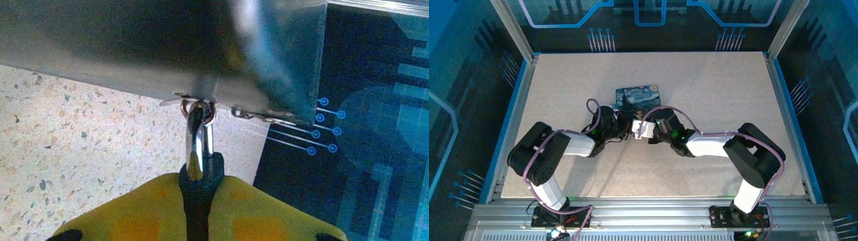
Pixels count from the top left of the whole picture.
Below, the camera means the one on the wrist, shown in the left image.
**in gripper frame, up/down to the padlock at (200, 168), in m? Tell me briefly.**
The padlock at (200, 168) is 0.014 meters up.

